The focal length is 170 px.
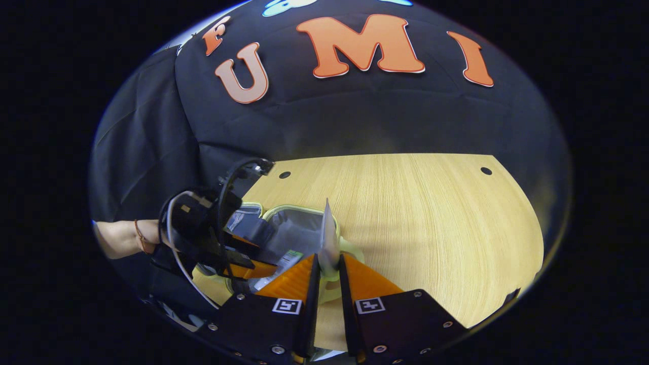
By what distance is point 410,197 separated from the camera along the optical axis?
445mm

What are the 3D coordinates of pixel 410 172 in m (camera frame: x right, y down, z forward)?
(0.313, -0.060, 0.539)

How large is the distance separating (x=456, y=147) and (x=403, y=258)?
0.575 metres

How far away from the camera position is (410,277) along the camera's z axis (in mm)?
257

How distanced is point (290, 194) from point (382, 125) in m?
0.452

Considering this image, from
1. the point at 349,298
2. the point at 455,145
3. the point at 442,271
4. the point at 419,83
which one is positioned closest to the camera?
the point at 349,298

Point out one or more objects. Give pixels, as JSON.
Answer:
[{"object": "flat packet", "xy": [329, 239]}]

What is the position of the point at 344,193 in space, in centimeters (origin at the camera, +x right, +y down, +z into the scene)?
(6.4, 2.6, 52.9)

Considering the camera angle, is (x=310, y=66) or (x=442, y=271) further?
(x=310, y=66)

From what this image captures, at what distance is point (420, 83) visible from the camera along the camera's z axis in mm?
358

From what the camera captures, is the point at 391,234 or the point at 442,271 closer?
the point at 442,271

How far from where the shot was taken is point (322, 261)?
0.121 metres

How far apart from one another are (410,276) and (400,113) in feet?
1.839

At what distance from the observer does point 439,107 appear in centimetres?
40.4

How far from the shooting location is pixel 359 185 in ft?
1.784

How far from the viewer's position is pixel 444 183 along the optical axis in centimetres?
44.9

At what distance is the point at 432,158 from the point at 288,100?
63.8 cm

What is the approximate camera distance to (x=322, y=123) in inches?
22.99
